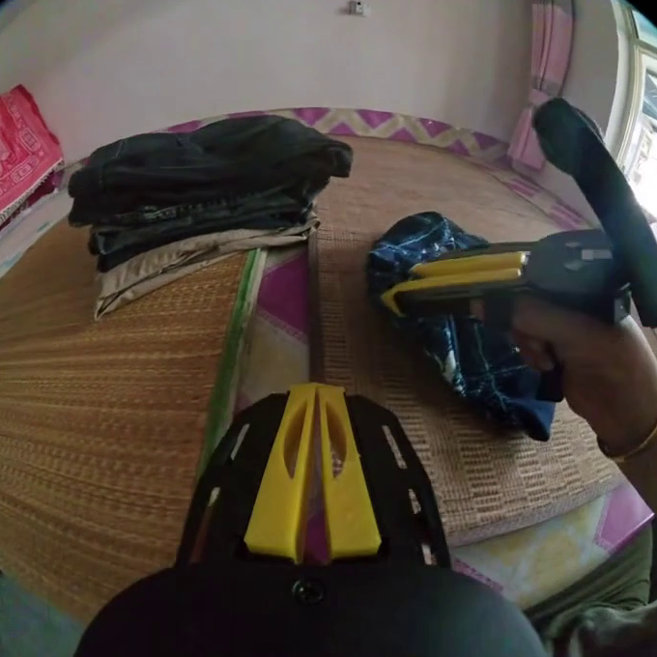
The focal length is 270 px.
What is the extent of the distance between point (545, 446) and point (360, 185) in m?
0.837

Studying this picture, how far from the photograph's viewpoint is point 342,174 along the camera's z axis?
0.445m

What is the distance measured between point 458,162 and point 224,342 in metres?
1.733

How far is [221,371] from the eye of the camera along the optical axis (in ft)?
1.000

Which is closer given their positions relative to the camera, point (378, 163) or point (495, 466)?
point (495, 466)

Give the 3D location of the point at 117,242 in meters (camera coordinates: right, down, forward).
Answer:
(-0.347, -0.161, 0.373)

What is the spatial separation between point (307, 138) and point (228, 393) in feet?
1.420

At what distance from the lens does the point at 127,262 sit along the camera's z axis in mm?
385

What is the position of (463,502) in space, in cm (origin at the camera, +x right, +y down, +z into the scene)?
(14.0, 16.9, 21.9)

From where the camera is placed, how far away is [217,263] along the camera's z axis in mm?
461

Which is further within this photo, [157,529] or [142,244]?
[142,244]

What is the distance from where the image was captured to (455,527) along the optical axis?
0.202 metres

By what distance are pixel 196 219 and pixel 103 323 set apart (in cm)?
22.8

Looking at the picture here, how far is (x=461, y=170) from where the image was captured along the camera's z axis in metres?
1.239

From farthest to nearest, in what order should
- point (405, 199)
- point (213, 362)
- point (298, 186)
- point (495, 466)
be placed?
1. point (405, 199)
2. point (298, 186)
3. point (213, 362)
4. point (495, 466)

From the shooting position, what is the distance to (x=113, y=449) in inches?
8.87

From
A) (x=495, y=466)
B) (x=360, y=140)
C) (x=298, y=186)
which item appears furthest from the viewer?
(x=360, y=140)

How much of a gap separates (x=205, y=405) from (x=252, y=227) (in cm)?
33.5

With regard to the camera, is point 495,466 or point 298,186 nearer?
point 495,466

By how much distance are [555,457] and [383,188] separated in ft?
2.715

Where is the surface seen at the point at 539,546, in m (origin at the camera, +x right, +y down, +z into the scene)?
(0.241, 0.222, 0.181)

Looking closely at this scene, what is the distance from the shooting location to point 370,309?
40.3 cm

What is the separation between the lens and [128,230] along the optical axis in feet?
1.223
